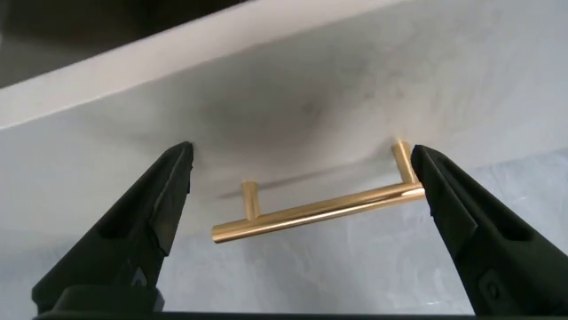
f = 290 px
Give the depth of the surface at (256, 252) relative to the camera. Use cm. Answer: Around 56.3 cm
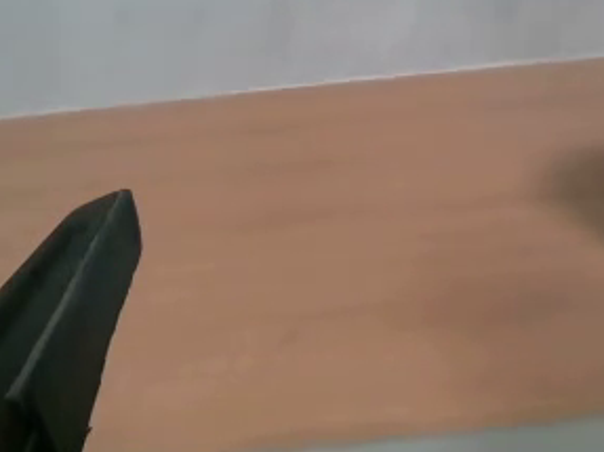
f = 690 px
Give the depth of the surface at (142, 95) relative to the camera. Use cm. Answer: Around 93.0 cm
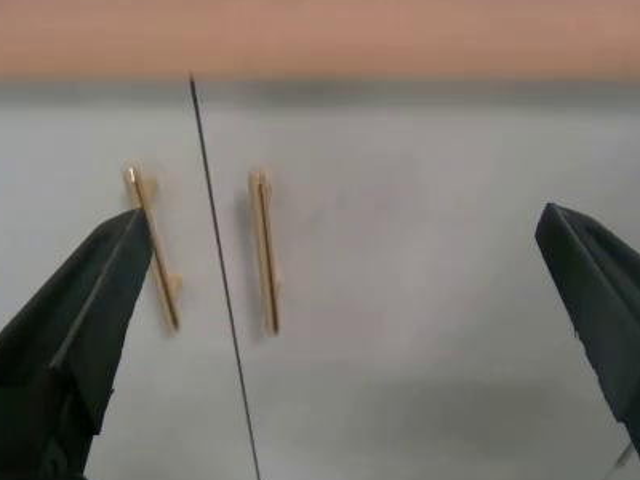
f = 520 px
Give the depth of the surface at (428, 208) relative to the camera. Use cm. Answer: Around 35.4 cm
